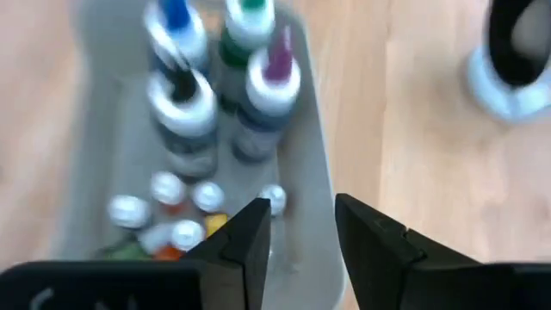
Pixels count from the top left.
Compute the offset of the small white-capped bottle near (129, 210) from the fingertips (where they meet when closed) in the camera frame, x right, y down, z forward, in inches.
-3.7, 0.5, 1.9

